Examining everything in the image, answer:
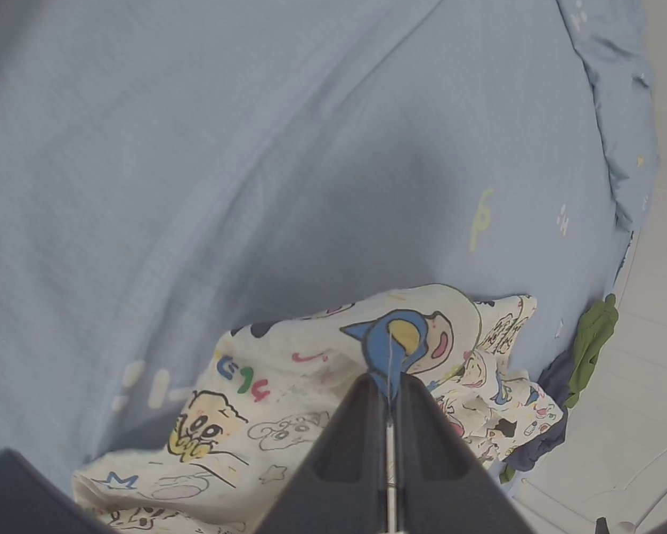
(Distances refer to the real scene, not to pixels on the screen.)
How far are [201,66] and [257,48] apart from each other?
0.083 feet

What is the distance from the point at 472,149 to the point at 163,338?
8.56 inches

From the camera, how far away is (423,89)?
138 mm

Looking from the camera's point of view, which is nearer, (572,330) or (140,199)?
(140,199)

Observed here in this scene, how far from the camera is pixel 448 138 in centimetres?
15.7

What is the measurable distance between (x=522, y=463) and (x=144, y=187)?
707 millimetres

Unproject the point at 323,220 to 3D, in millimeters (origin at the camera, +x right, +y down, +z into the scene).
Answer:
(-5, -23, 138)

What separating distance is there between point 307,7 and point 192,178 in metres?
0.10

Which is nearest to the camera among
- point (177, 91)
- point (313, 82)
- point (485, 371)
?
point (177, 91)

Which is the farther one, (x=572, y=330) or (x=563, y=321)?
(x=572, y=330)

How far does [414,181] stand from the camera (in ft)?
0.51

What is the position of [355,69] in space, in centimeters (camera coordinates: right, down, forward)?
(0.8, -9.9, 11.8)

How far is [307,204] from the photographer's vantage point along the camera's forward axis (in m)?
0.13

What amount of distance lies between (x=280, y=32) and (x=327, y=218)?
9.1 cm

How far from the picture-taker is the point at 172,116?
9.4 centimetres

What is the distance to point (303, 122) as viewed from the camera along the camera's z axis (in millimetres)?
117

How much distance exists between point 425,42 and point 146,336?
215 millimetres

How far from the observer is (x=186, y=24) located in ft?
0.27

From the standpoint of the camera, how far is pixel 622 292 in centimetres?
63.5

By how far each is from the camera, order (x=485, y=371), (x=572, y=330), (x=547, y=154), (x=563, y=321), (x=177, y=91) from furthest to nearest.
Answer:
(x=572, y=330) > (x=563, y=321) > (x=547, y=154) > (x=485, y=371) > (x=177, y=91)

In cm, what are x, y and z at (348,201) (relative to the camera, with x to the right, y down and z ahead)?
(0.7, -3.4, 14.1)

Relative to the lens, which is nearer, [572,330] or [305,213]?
[305,213]

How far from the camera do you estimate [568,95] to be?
0.22 metres
